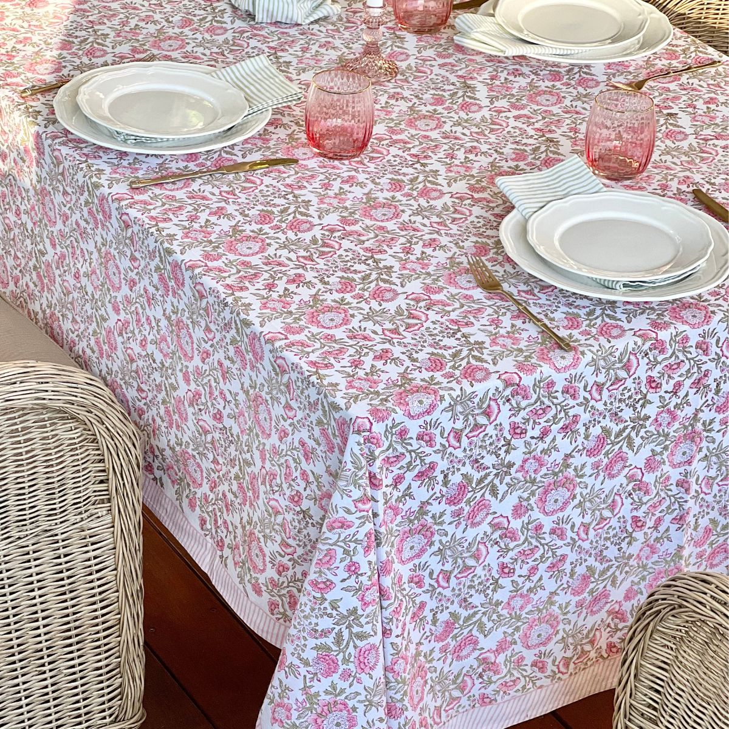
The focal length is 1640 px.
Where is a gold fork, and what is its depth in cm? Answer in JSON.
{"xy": [65, 81], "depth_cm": 217.3}
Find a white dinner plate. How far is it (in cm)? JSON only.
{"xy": [163, 147], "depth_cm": 199.9}
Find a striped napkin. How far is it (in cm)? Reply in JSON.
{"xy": [560, 188], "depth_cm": 195.1}
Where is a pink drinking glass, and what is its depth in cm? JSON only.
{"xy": [339, 113], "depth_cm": 199.0}
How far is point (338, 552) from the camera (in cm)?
166.0
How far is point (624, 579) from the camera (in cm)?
188.1
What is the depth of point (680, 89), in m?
2.254
